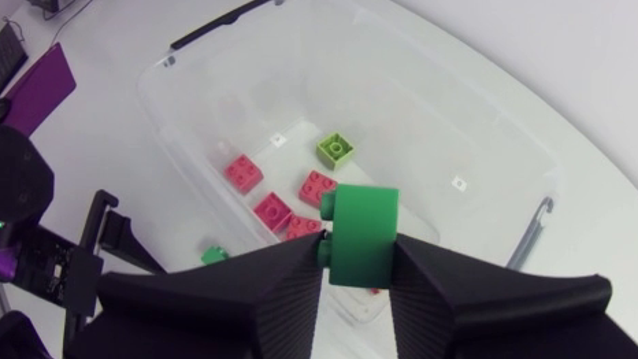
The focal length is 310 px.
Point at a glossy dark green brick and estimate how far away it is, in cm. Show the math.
Position in the image: (363, 236)
Opposite edges: (353, 286), (360, 185)
Size in pixels = sqrt((360 - 353)^2 + (286 - 185)^2) = 101 px
Physical size ≈ 3.2 cm
Distance from the camera = focal length * physical size / size in pixels = 310 * 3.2 / 101 = 9.8 cm
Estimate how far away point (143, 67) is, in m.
0.410
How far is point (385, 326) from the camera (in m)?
0.284
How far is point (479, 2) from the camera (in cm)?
46.2
